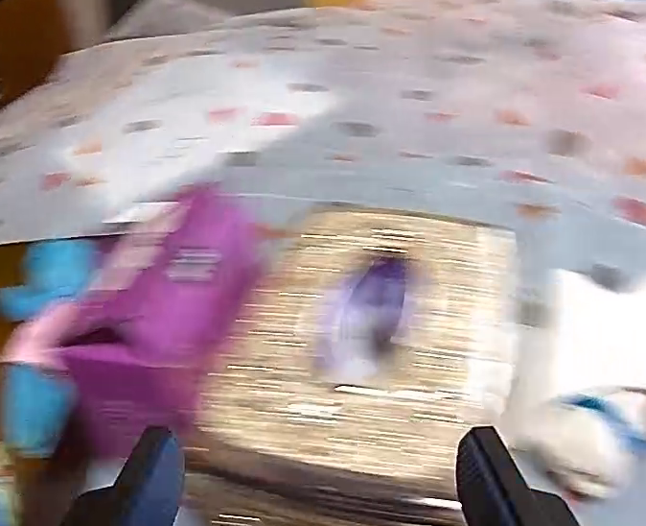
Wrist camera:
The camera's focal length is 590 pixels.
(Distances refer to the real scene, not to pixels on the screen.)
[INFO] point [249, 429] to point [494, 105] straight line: 0.531 m
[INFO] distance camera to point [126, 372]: 0.221 m
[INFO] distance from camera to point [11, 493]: 0.264 m
